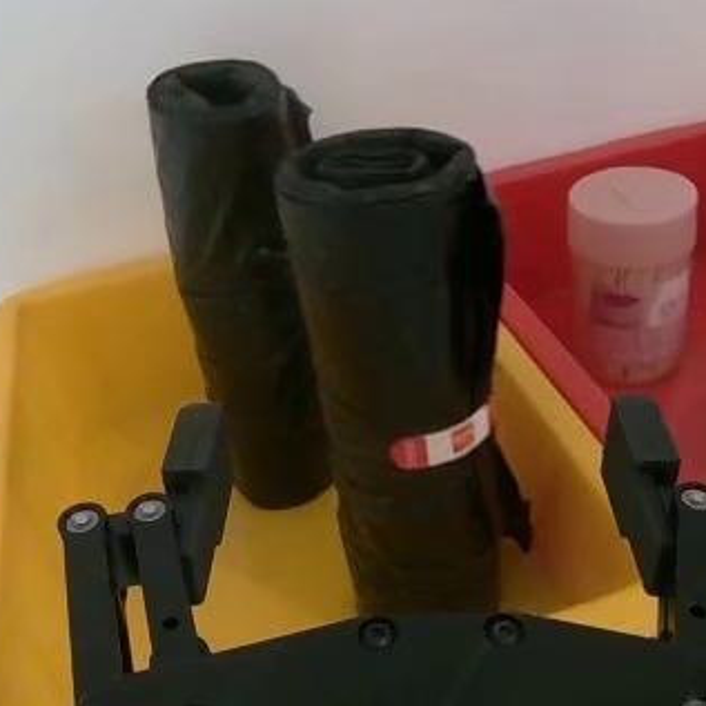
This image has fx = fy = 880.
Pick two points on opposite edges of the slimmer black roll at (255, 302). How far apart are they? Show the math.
True size ≈ 16.5 cm
Endpoints: (221, 62), (285, 507)
Size in the image = √((285 - 221)² + (507 - 62)²) = 450 px
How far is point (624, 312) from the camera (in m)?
0.364
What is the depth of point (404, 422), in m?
0.224
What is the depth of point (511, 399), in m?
0.293
